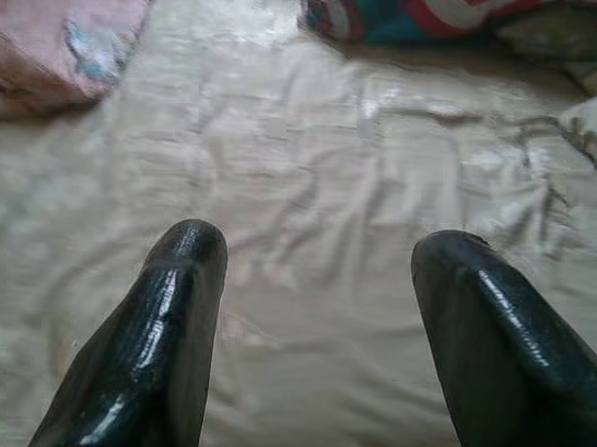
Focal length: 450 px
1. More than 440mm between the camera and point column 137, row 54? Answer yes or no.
yes
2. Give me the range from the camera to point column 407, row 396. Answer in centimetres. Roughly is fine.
41cm
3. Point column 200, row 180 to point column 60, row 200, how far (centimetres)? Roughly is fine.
17cm
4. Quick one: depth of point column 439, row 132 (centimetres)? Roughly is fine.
79cm
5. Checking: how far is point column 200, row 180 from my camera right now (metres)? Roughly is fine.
0.57m
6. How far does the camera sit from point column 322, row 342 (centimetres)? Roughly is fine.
43cm
